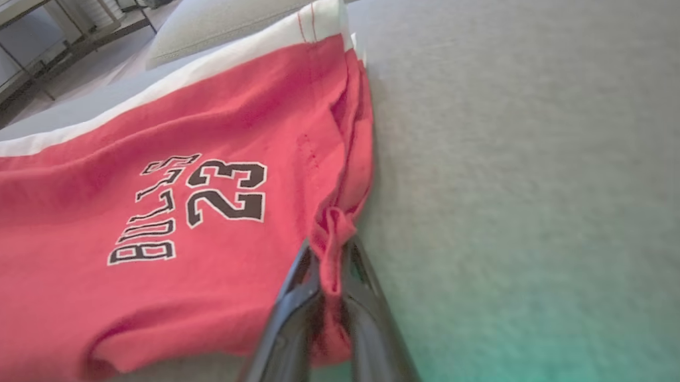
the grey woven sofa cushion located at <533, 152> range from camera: 11.1 cm.
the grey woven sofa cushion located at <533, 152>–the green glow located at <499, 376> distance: 7.3 cm.
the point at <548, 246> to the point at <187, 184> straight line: 13.1 cm.
